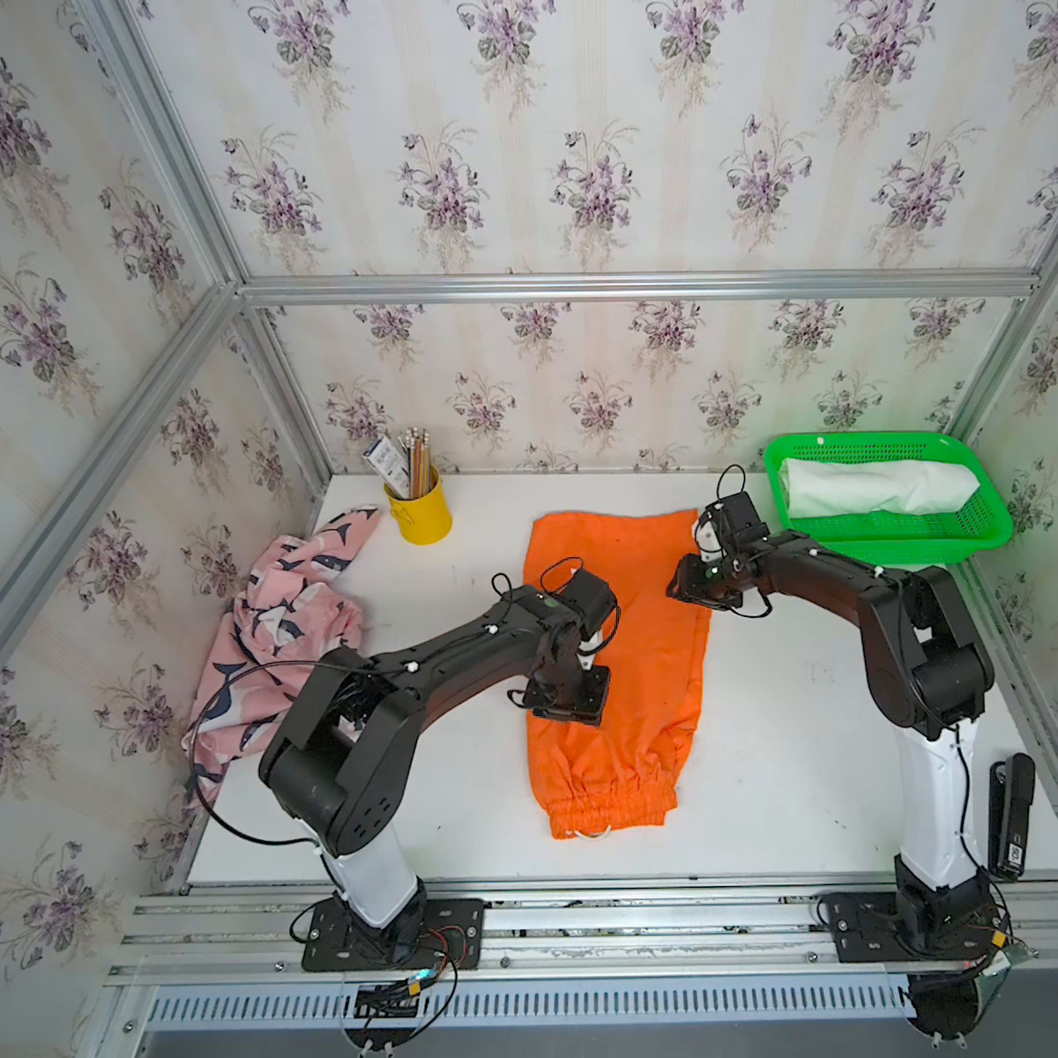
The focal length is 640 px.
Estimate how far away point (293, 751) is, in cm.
48.0
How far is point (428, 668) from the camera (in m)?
0.515
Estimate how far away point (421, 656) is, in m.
0.532
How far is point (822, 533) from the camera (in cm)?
112.6
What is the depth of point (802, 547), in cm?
75.4
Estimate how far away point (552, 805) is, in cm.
81.0
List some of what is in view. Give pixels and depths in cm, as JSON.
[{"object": "white shorts", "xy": [808, 488], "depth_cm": 112.7}, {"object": "yellow pencil cup", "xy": [425, 519], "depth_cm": 106.5}]
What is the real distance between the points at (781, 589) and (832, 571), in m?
0.100
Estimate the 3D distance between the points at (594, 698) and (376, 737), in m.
0.362
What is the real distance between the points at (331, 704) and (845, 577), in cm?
47.4
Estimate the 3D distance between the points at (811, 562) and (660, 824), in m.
0.390
